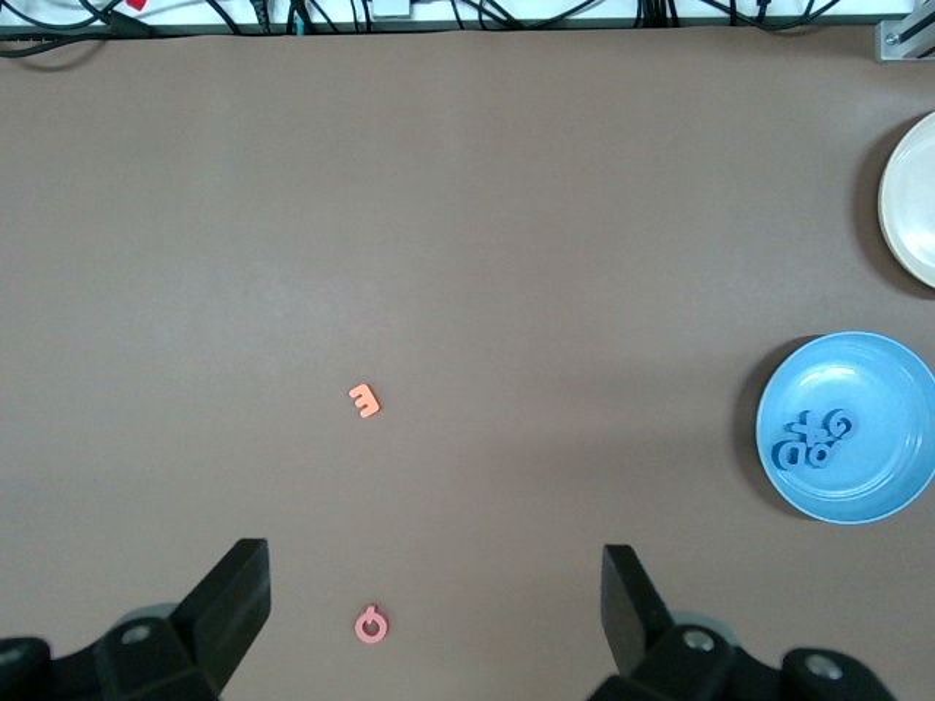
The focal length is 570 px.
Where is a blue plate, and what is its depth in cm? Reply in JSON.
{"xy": [845, 416], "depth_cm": 59.0}
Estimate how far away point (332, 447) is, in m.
0.59
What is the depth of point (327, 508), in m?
0.59
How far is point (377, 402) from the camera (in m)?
0.59
